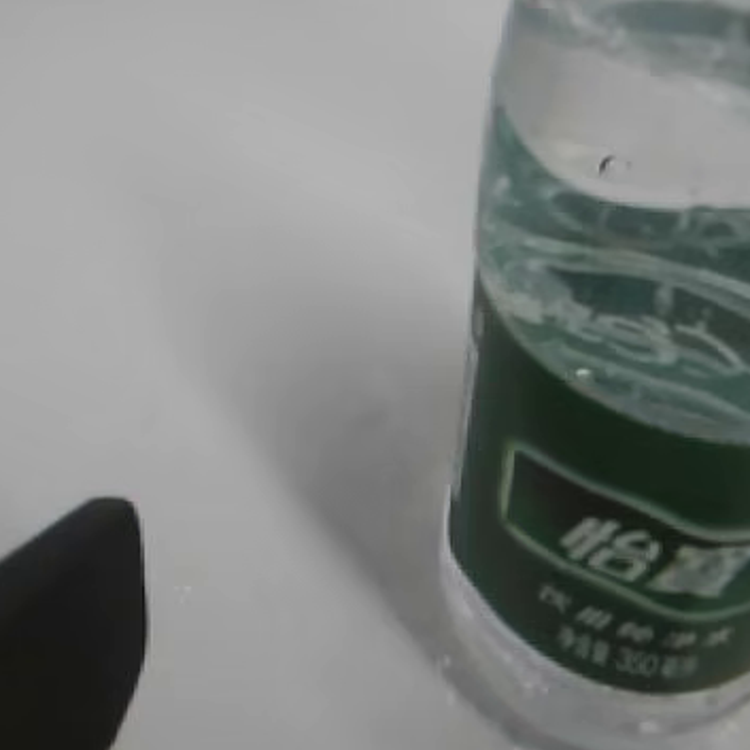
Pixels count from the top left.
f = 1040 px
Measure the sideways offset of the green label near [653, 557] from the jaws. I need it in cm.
right 1.3 centimeters
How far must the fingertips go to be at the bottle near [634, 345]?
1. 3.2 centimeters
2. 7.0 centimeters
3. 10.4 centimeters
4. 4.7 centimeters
1.
